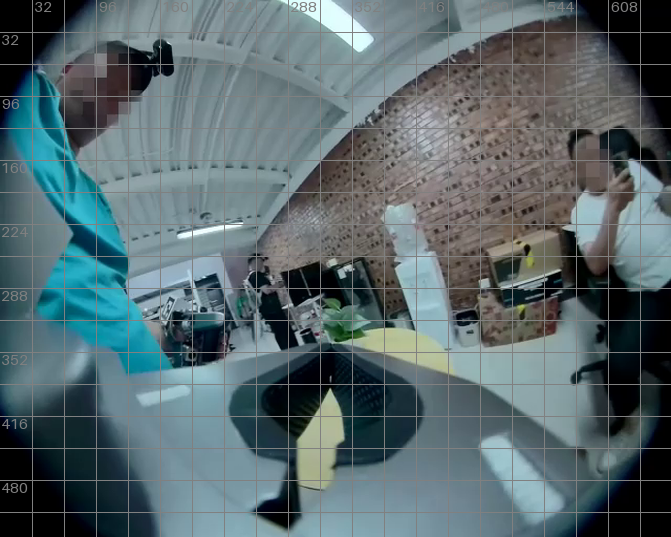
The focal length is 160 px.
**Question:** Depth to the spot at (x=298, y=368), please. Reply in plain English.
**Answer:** About 7.1 cm.

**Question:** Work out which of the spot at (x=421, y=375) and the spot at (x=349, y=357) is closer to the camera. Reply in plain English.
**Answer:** The spot at (x=421, y=375).

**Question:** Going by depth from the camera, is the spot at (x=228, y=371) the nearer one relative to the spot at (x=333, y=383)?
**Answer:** yep

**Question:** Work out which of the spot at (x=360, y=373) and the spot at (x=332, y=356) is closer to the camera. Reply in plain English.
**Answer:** That's the spot at (x=360, y=373).

